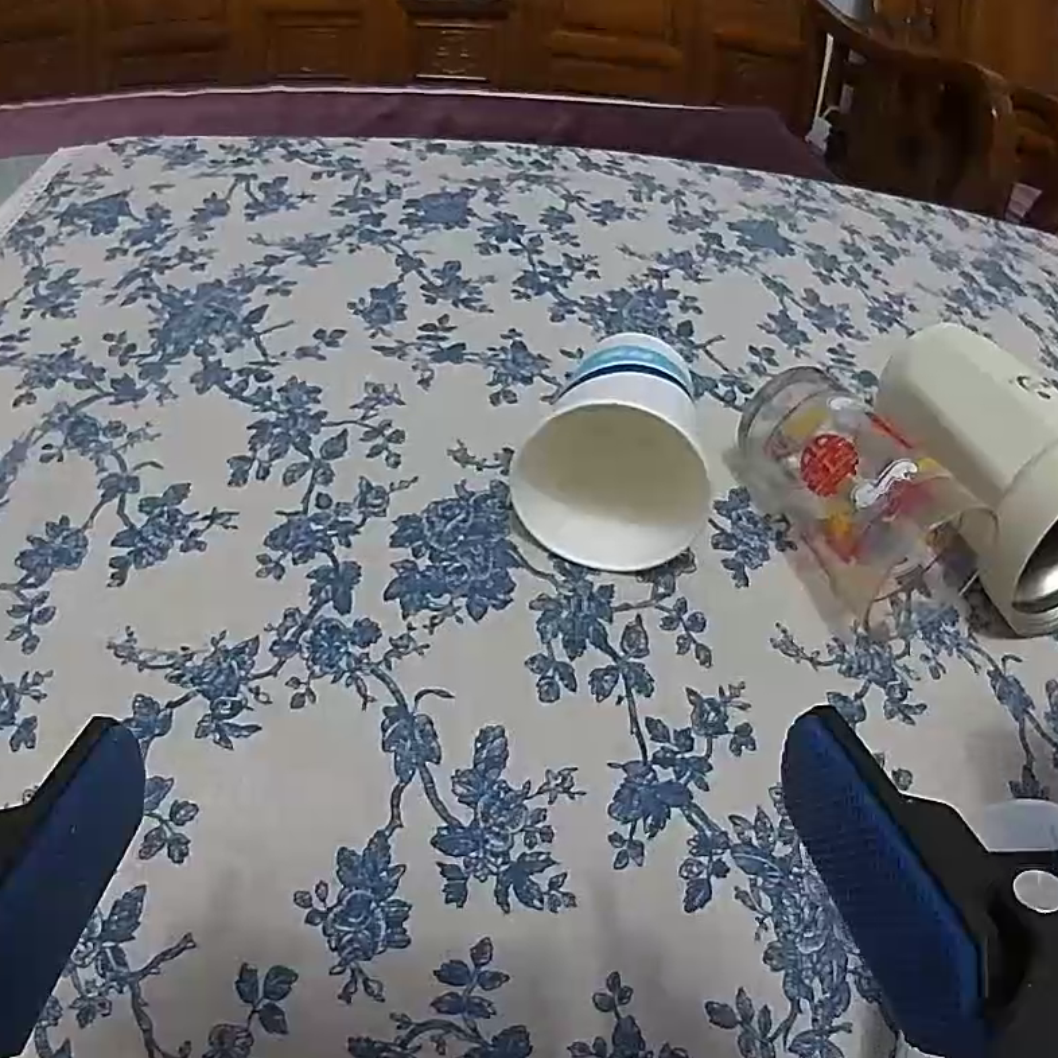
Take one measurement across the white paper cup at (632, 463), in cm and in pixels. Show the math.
Real size ~ 6.7 cm
Edges: (551, 407), (707, 515)
Apparent size = sqrt((707 - 551)**2 + (515 - 407)**2) = 190 px
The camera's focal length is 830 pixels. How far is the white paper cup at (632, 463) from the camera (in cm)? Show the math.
Depth = focal length * real size / apparent size = 830 * 6.7 / 190 = 29.3 cm
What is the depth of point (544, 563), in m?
0.31
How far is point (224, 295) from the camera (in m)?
0.43
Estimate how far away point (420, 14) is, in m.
1.13
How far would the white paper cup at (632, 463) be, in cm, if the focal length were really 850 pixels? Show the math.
Depth = focal length * real size / apparent size = 850 * 6.7 / 190 = 30.0 cm
